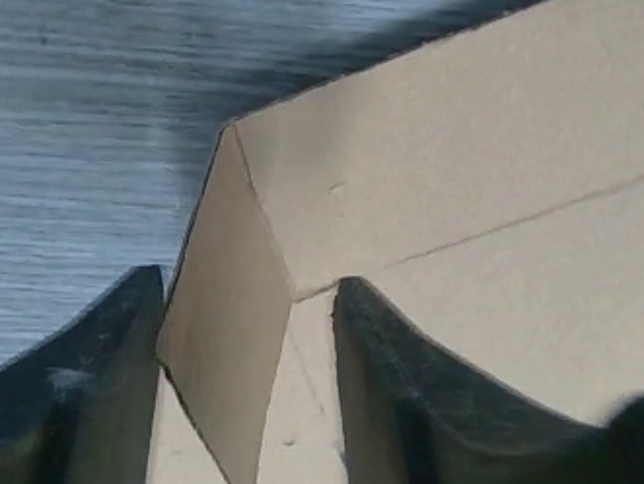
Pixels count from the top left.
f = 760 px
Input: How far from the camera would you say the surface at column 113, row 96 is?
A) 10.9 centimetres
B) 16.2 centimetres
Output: B) 16.2 centimetres
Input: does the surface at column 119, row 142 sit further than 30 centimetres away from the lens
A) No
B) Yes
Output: A) No
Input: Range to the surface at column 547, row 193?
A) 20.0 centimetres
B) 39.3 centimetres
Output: A) 20.0 centimetres
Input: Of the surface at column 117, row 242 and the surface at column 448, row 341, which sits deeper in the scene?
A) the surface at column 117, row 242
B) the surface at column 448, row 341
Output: B) the surface at column 448, row 341
